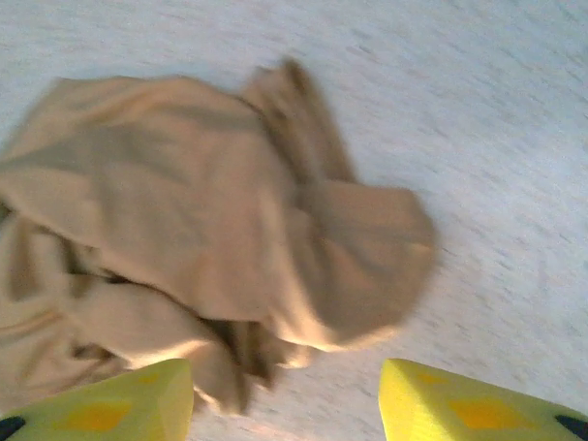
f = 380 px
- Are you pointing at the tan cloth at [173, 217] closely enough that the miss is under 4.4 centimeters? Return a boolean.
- false
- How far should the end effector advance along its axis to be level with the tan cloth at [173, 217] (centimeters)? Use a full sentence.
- The forward offset of the tan cloth at [173, 217] from the gripper's fingertips along the gripper's axis is 13.4 centimeters.
